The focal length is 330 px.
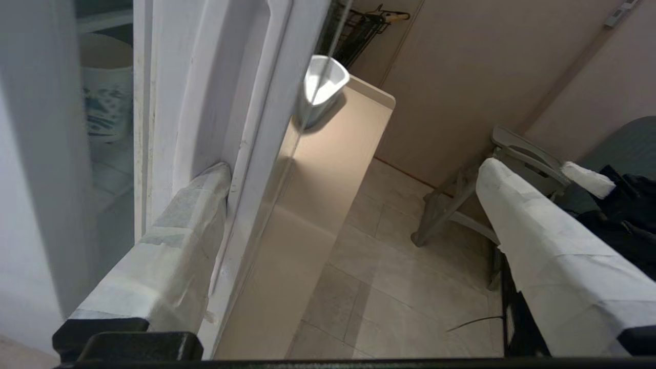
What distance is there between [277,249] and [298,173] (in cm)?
16.4

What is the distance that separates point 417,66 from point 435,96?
0.18 meters

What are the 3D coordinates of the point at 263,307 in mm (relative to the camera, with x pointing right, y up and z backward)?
(-69, -128, -360)

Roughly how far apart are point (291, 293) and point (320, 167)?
0.25 metres

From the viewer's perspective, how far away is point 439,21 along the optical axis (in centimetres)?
158.4

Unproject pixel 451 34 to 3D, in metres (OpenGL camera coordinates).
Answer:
(0.597, 0.746, -1.600)

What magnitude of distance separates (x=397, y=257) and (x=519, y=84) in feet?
3.40

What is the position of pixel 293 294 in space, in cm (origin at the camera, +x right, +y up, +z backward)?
(-4.0, -12.2, -38.7)

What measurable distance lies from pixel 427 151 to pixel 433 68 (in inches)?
18.18

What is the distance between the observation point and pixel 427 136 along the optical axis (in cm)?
188.8

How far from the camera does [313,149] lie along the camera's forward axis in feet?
2.00

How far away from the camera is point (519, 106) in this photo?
1.65 metres

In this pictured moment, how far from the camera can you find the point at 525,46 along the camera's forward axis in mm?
1527

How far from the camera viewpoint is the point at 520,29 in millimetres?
1490

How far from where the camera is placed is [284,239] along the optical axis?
44.1cm

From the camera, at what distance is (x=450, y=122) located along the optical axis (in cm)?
181.0

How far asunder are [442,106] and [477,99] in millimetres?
176

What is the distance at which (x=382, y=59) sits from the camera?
1745 millimetres
